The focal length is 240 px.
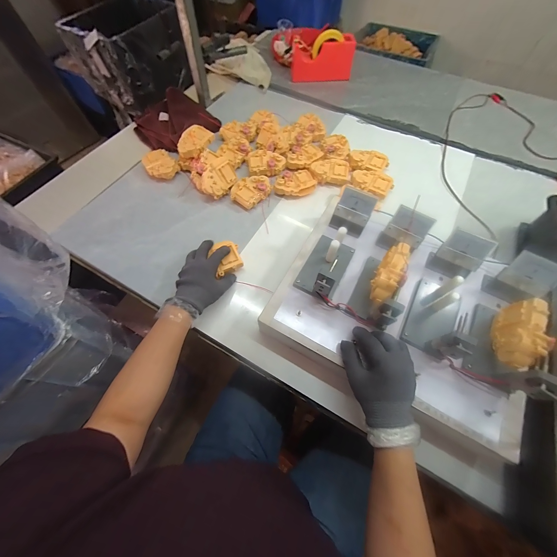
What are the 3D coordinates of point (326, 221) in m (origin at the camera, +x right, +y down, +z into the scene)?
(0.096, -0.115, 0.486)

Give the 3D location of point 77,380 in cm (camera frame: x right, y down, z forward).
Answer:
(-31.5, 16.0, 37.7)

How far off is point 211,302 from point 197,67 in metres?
0.729

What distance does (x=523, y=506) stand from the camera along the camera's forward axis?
12.76 inches

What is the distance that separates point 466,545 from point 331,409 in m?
0.925

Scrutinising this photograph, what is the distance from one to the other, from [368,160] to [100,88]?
1.859m

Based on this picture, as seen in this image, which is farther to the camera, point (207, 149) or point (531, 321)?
point (207, 149)

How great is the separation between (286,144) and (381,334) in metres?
0.553

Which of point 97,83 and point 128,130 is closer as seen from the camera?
point 128,130

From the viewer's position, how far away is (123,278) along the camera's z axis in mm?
501

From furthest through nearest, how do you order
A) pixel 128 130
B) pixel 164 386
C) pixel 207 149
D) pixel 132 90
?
pixel 132 90 → pixel 128 130 → pixel 207 149 → pixel 164 386

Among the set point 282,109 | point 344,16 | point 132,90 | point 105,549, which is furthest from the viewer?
point 344,16

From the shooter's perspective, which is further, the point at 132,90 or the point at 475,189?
the point at 132,90

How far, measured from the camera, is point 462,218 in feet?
1.929

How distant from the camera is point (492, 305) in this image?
16.04 inches

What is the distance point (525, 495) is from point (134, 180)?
0.943 m

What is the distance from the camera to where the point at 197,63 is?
2.301 ft

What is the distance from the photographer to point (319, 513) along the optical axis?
0.440m

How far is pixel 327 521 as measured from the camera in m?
0.427

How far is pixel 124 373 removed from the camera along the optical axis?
34.8cm

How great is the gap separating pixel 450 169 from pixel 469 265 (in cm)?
41.1

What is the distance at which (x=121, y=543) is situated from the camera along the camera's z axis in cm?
19.2

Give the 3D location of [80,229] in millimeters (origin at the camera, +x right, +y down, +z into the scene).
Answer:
(-444, -110, 540)
